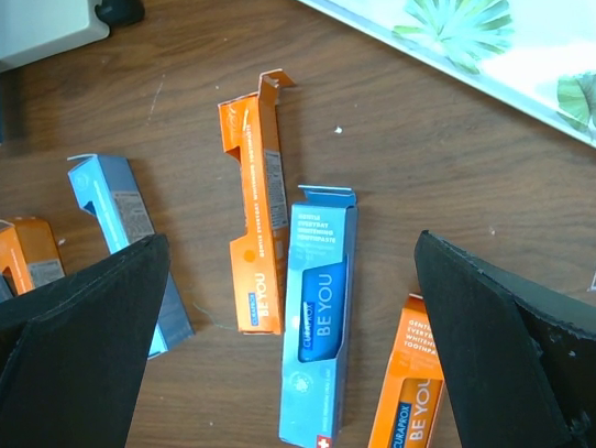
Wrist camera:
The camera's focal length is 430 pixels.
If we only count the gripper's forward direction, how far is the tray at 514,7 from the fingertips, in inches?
6.8 inches ahead.
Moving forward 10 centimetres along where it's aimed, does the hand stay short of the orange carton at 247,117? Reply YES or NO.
YES
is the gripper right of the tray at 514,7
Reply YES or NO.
NO
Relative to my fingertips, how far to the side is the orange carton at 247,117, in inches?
1.2 inches to the left, more or less.
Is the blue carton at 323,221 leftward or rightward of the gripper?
That's right.
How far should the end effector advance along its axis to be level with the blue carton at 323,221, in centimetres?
About 7.9 centimetres.
